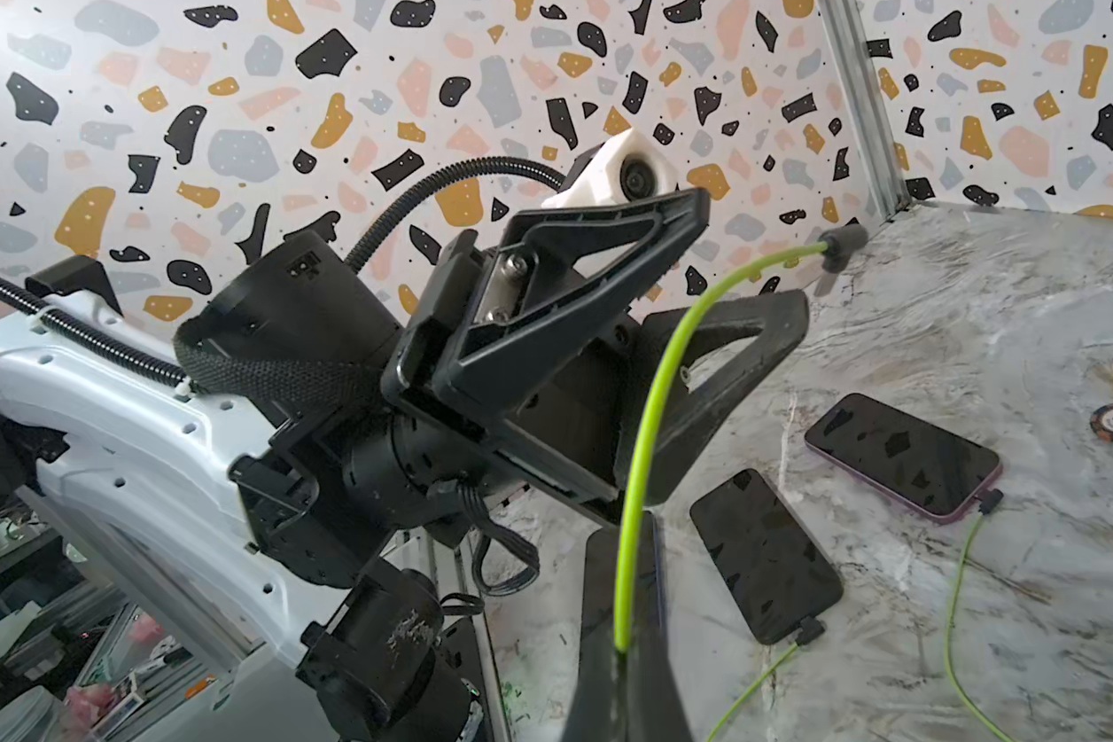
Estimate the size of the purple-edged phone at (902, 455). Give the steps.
Actual span ≈ 14.4 cm
Opposite edges: (823, 416), (982, 495)
Apparent span = √((982 − 823)² + (495 − 416)²) = 178 px
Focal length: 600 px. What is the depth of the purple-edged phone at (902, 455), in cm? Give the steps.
Depth = focal length × actual span ÷ apparent span = 600 × 14.4 ÷ 178 = 48.5 cm
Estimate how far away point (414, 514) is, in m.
0.250
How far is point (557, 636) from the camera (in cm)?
49.8
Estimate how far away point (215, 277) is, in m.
0.627
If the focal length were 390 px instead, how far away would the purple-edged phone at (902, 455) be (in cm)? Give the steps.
Depth = focal length × actual span ÷ apparent span = 390 × 14.4 ÷ 178 = 31.6 cm
